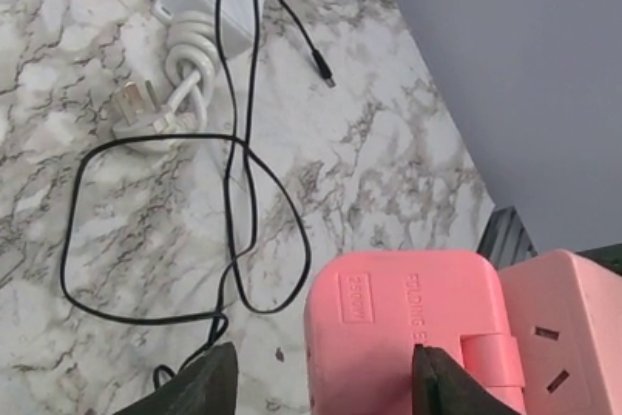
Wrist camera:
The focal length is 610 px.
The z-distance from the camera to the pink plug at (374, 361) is 6.2in.
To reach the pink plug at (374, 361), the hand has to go right.
